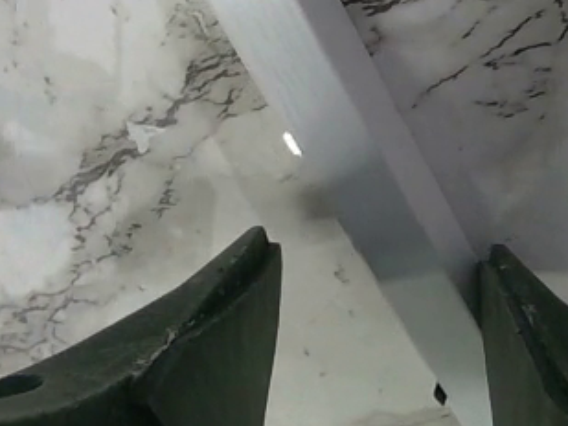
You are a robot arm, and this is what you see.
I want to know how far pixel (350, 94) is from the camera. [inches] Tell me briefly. I'd estimate 5.2 inches.
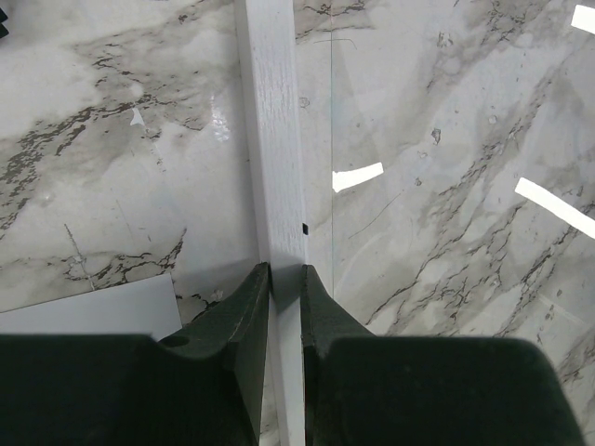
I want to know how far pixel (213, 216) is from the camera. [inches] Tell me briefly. I'd estimate 5.7 inches.
